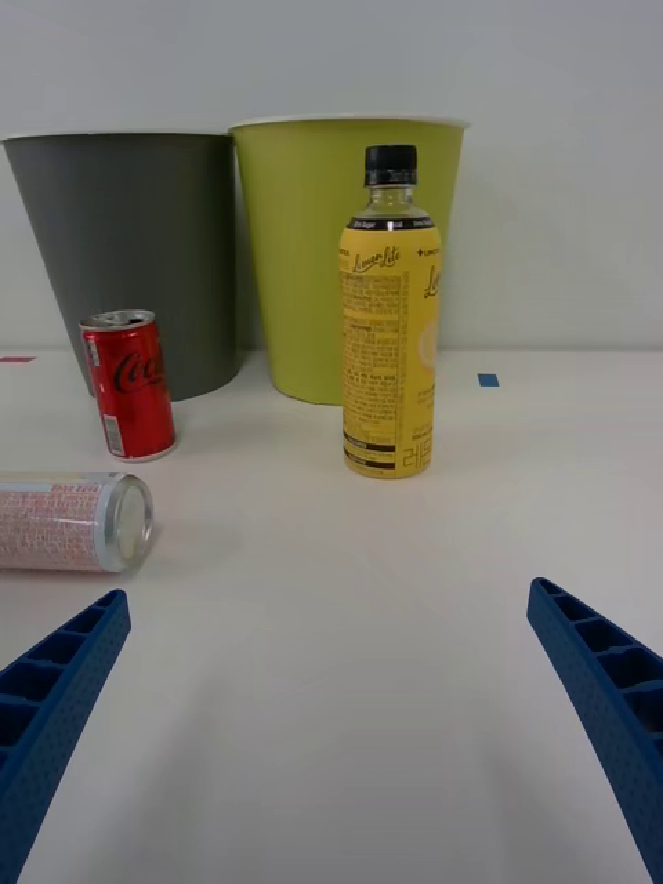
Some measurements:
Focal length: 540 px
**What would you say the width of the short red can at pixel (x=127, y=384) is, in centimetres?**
approximately 5.0 centimetres

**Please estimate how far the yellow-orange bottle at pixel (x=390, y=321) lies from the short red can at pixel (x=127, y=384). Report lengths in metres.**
approximately 0.191 metres

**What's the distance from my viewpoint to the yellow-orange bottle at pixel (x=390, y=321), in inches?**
approximately 12.8 inches

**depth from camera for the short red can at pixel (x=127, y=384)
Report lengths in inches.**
approximately 15.1 inches

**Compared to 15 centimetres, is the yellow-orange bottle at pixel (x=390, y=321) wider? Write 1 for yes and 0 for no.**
0

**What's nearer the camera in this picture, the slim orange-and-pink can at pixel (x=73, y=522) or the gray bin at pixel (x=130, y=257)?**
the slim orange-and-pink can

